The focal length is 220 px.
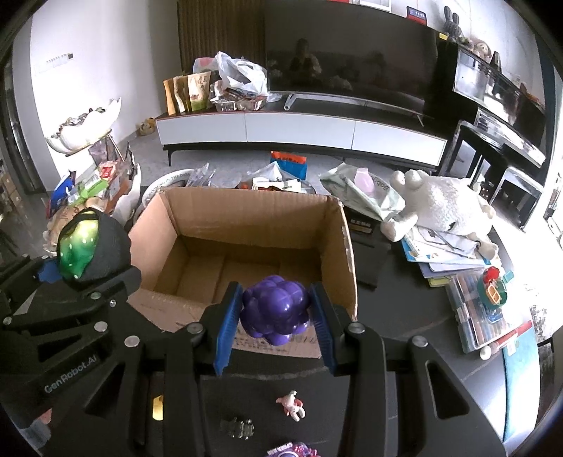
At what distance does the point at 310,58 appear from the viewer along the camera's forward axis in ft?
3.435

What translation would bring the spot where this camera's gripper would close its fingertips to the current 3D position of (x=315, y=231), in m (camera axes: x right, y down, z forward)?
(0.047, -0.034, 0.129)

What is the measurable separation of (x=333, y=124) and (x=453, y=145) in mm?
855

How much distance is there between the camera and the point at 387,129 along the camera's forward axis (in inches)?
41.37

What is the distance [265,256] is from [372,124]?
3.697ft

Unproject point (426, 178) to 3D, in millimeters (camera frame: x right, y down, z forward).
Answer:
(293, -98, 338)

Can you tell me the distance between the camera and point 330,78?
3.718ft

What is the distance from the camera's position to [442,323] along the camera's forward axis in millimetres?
257

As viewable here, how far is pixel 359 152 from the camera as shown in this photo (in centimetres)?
120.1

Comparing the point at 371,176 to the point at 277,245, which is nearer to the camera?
the point at 277,245

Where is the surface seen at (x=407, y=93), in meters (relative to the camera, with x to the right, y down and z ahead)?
(0.910, -0.936, 1.070)

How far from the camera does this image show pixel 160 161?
5.120 feet

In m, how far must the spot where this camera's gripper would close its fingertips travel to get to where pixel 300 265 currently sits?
0.210

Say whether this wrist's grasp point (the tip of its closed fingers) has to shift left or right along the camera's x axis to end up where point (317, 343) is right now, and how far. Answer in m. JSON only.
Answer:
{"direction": "right", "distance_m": 0.036}

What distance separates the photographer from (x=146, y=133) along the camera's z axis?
7.142 feet

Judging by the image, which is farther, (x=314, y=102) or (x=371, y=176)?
(x=314, y=102)

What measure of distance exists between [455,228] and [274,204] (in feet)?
1.217

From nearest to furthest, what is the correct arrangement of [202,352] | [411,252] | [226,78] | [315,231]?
[202,352] → [315,231] → [411,252] → [226,78]

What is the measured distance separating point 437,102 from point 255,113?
4.243 ft

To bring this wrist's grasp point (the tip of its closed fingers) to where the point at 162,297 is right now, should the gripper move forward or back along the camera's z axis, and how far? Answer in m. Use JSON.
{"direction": "forward", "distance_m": 0.022}

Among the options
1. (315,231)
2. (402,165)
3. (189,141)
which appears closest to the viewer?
(315,231)

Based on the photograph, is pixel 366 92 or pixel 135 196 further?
pixel 366 92

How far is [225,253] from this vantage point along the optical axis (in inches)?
13.16

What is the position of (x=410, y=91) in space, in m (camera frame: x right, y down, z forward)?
(0.932, -0.948, 1.052)

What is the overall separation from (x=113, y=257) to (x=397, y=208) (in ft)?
1.272

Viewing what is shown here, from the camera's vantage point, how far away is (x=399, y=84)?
1.039 metres

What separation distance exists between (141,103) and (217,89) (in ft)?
6.141
